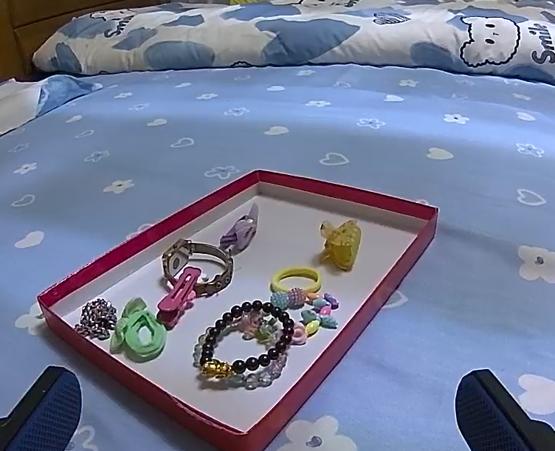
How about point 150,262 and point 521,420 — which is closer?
point 521,420

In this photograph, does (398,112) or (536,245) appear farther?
(398,112)

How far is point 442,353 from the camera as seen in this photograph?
27.7cm

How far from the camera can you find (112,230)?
0.467m

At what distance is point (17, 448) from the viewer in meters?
0.070

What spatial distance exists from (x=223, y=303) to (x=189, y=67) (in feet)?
3.250

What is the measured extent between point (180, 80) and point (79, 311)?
0.849m

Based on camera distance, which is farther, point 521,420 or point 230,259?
point 230,259

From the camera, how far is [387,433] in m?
0.224

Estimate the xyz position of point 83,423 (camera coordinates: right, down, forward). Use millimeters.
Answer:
(-117, 119, 238)

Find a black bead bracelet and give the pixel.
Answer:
(249, 343)

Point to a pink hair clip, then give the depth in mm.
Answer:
(182, 291), 338 mm

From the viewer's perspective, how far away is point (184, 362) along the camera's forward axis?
0.287 meters

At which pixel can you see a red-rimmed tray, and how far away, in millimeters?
[393, 280], 331 millimeters

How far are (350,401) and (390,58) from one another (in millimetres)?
955

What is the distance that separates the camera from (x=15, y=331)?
318 mm

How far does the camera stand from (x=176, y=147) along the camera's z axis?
66.7cm

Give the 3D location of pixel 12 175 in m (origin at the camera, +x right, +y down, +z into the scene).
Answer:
(-0.442, -0.087, 0.667)

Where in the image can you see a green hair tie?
(142,328)

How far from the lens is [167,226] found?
418mm

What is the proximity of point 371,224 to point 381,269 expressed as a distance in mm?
76
